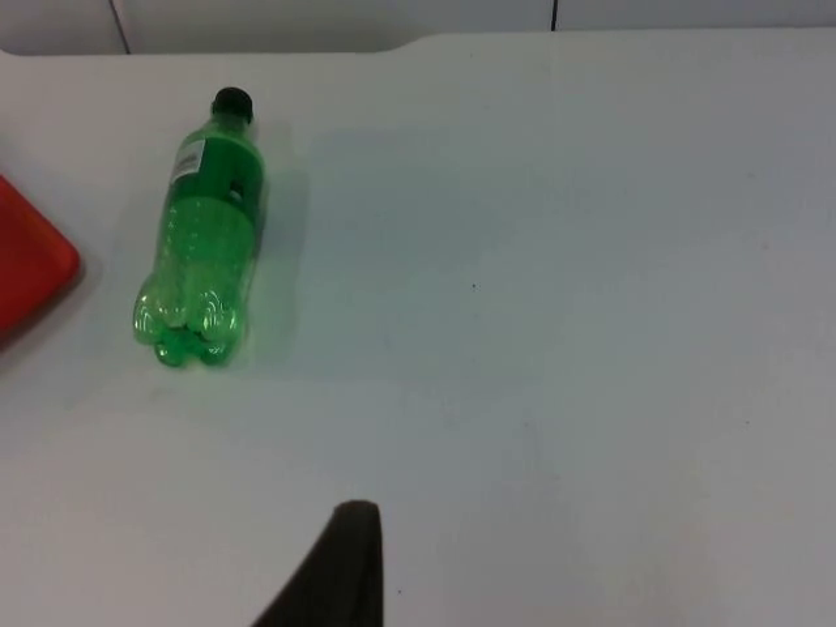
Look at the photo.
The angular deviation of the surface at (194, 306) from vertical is 74 degrees.
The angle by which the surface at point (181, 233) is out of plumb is 65 degrees.
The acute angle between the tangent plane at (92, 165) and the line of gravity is 90 degrees.
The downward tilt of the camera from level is 50 degrees.
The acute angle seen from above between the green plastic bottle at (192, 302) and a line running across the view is 87 degrees.
